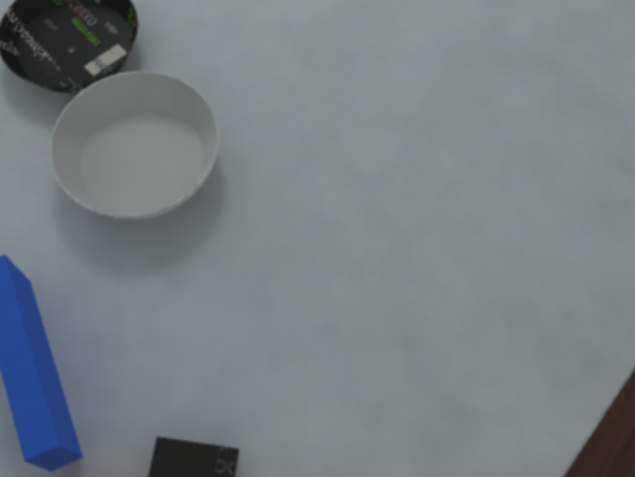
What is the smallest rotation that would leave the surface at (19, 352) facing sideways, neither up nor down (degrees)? 90
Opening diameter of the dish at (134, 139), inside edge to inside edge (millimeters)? 123
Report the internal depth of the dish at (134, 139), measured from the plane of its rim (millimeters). 30
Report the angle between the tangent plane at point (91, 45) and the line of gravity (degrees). 90
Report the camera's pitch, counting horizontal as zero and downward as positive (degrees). 67
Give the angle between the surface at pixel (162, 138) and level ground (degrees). 0
